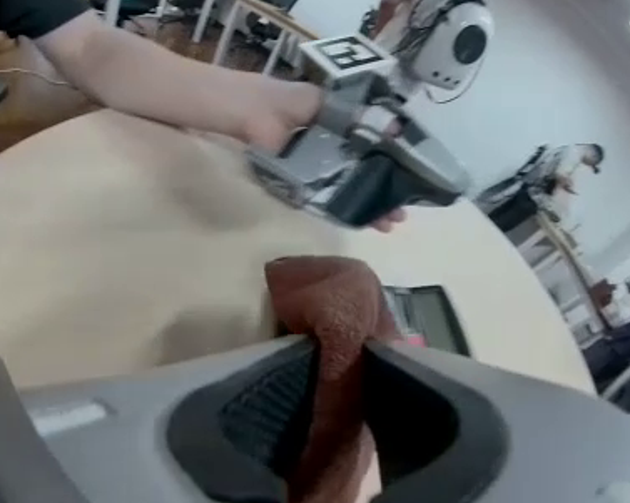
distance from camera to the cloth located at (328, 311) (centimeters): 10
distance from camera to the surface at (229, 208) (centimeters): 22
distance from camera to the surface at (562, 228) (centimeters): 196
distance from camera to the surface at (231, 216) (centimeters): 21
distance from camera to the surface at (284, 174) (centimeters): 19
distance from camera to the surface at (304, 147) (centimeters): 19
